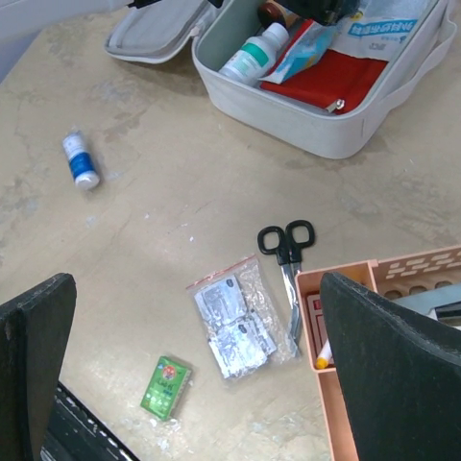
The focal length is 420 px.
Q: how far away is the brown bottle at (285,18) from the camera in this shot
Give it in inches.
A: 20.6 inches
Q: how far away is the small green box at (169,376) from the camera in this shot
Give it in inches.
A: 17.5 inches
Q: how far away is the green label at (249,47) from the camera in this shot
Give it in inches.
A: 20.1 inches
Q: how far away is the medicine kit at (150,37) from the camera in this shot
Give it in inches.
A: 21.6 inches
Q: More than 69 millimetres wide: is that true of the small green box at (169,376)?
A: no
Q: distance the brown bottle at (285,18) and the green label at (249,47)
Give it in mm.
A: 65 millimetres
